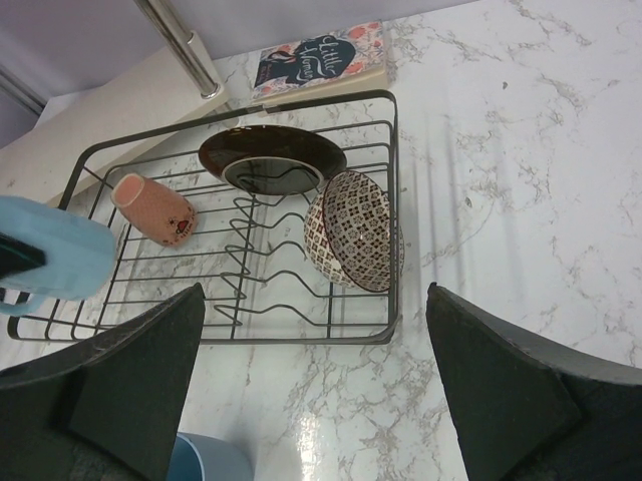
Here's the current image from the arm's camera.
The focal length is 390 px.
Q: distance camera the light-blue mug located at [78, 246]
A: approximately 34.6 cm
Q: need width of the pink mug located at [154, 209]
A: approximately 5.9 cm
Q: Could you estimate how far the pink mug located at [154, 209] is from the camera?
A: approximately 45.0 cm
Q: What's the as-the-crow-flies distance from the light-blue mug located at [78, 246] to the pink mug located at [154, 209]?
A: approximately 11.4 cm
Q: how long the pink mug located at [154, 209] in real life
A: approximately 10.2 cm
